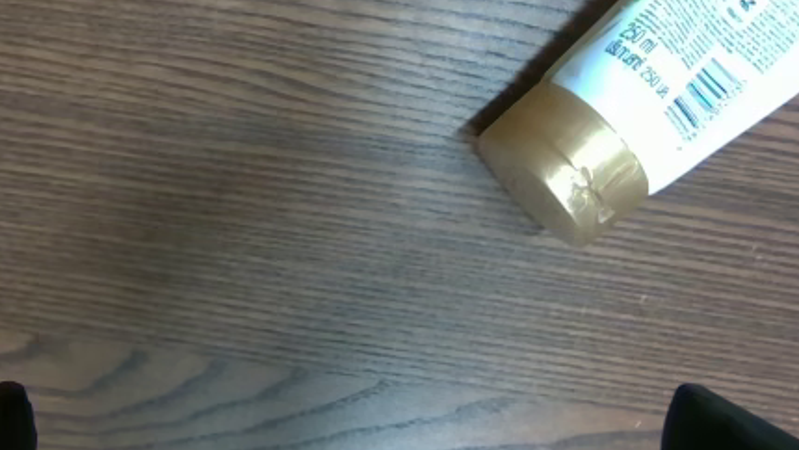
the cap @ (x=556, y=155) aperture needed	45 mm
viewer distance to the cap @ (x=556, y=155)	168 mm
